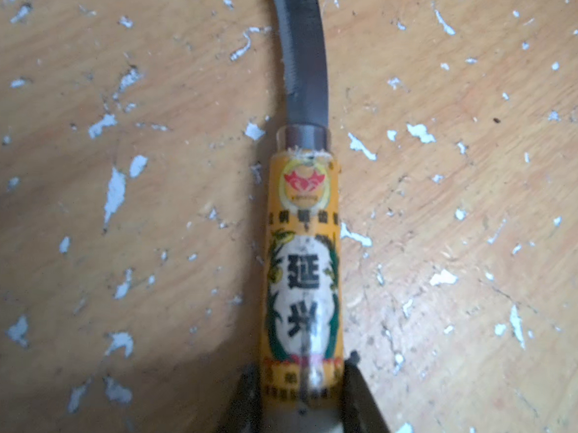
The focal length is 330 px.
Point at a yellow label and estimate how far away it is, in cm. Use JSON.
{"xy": [301, 337], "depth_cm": 7.7}
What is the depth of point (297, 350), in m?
0.076
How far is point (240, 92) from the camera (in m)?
0.109
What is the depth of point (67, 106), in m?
0.098
